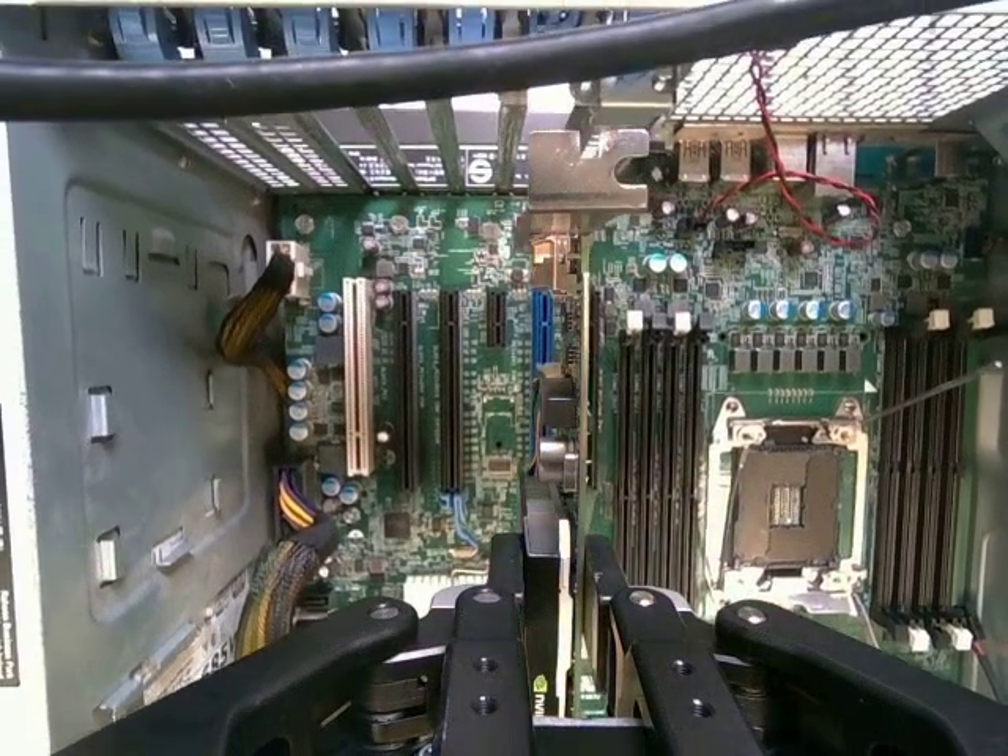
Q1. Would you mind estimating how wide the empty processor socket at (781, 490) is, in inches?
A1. I'd put it at 1.9 inches.

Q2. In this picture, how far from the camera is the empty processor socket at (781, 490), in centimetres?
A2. 29.0 centimetres from the camera.

